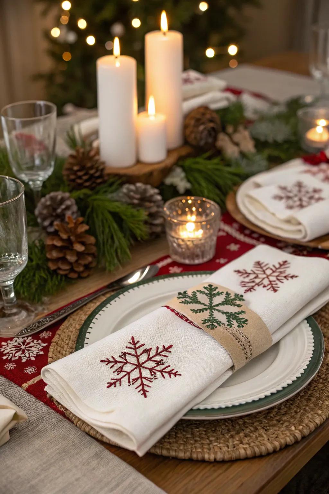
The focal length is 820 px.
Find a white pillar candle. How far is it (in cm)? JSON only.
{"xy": [165, 78], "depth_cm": 123.7}
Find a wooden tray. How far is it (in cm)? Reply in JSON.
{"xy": [151, 169], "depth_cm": 120.2}
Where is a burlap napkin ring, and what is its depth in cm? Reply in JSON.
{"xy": [224, 320], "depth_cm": 89.0}
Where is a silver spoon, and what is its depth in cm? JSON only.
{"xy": [86, 299], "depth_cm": 99.8}
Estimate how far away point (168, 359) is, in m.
0.856
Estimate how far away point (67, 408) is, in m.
0.842
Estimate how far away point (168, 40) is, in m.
1.210
